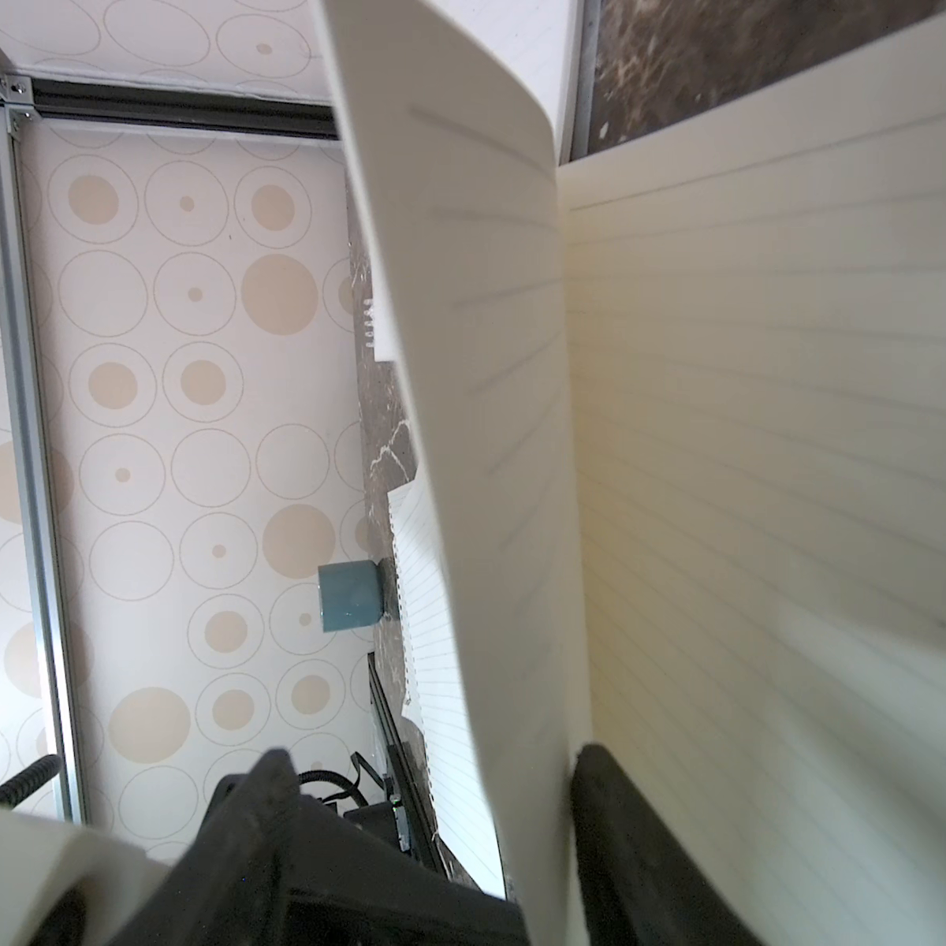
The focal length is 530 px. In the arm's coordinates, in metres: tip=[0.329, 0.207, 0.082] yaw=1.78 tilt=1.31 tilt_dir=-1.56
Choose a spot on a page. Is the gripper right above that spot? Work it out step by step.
Page: at (881, 287)
Spot straight below the gripper: (436, 771)
Error right in the picture ≈ 0.007 m
Error up in the picture ≈ 0.078 m
Picture right, in the arm's axes = (cos(yaw), sin(yaw)) = (cos(1.78), sin(1.78)) = (-0.208, 0.978)
Picture up, in the arm's axes = (-sin(yaw), cos(yaw)) = (-0.978, -0.208)
Move = error right × picture right + error up × picture up = 0.007 × (-0.208, 0.978) + 0.078 × (-0.978, -0.208) = (-0.078, -0.009) m
New position = tip + move = (0.329, 0.207) + (-0.078, -0.009) = (0.251, 0.198) m
Distance to move = √((-0.078)² + (-0.009)²) = 0.079 m
Lined up (within 0.02 m)? 0.079 ≥ 0.02, so no
